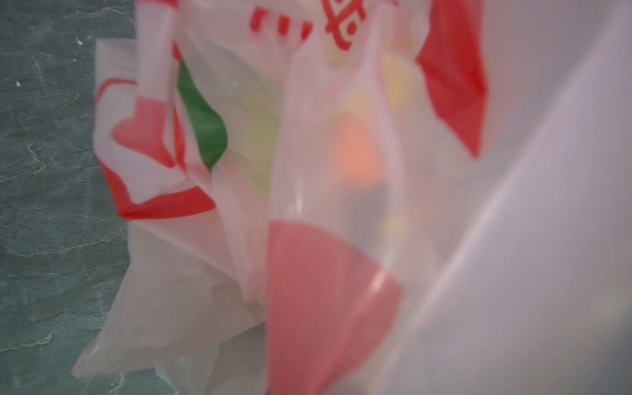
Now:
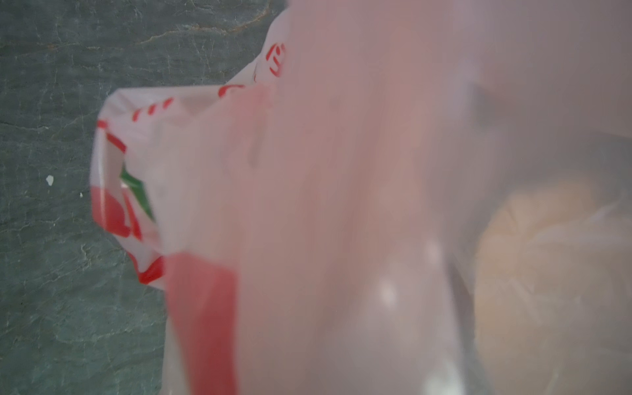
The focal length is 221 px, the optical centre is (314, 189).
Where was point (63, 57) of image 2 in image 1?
out of view
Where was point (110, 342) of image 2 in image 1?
[84, 253]
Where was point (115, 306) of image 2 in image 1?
[86, 214]
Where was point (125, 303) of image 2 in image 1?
[99, 211]
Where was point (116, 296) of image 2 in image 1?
[85, 203]
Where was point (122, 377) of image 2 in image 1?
[105, 290]
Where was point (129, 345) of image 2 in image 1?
[109, 256]
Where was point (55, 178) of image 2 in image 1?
out of view
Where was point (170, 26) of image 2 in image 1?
out of view
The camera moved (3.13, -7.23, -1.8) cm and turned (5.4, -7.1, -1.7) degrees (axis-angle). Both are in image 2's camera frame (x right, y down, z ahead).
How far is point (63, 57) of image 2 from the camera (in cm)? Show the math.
Same point in image 1: out of view, so can't triangulate
Depth ≈ 26.5 cm
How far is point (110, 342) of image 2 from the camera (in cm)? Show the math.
Same point in image 1: (84, 253)
Lens distortion: small, but non-square pixels can throw off triangulation
Depth ≈ 19.9 cm
